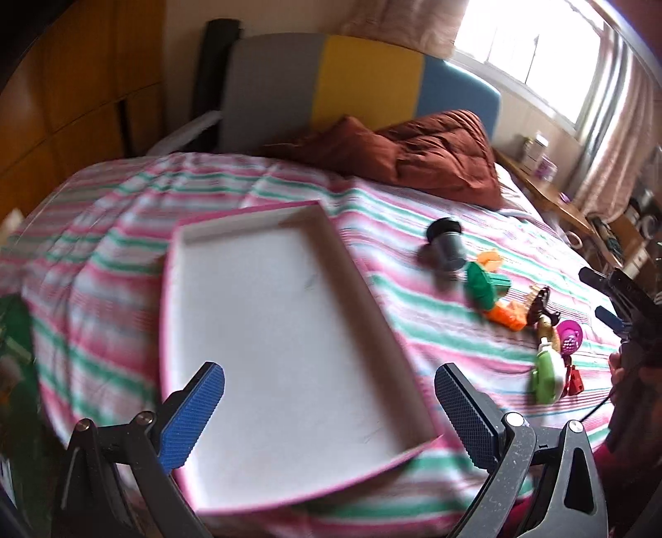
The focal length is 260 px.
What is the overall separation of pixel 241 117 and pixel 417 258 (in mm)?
880

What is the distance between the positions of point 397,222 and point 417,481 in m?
0.328

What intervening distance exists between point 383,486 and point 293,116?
1007mm

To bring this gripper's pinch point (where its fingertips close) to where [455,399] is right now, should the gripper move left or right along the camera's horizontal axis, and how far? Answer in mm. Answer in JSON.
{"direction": "right", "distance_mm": 50}

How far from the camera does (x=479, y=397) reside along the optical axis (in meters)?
0.074

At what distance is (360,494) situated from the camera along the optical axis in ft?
0.472

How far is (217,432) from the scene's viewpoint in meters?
0.157

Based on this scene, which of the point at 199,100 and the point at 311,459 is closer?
the point at 311,459

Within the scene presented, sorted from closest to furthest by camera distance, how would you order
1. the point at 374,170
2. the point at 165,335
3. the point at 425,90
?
the point at 165,335 → the point at 374,170 → the point at 425,90

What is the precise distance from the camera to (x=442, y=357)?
0.226 meters

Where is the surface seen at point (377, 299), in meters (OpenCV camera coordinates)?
(0.043, 0.008, 0.220)

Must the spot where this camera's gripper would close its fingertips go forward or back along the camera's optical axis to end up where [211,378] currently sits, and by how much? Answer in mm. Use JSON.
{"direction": "back", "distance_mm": 36}

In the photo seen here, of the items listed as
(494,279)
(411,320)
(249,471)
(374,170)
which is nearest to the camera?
(249,471)

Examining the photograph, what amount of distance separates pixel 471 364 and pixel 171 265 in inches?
12.65

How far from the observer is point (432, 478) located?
15.0 centimetres

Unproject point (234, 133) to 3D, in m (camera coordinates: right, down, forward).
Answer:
(-0.366, -0.606, 0.808)

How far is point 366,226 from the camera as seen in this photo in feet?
1.052

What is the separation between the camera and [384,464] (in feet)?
0.475

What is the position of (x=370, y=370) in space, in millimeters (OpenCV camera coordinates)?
(35, 69, 207)

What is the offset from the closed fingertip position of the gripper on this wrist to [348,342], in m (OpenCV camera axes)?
(0.018, 0.012, 0.091)

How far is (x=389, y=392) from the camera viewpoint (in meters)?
0.196

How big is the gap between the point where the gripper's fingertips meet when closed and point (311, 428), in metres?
0.082

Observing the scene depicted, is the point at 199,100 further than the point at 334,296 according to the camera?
Yes

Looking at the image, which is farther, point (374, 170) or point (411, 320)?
point (374, 170)

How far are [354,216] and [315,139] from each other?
0.578ft

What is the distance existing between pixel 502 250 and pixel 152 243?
556 mm

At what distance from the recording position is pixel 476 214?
0.439 m
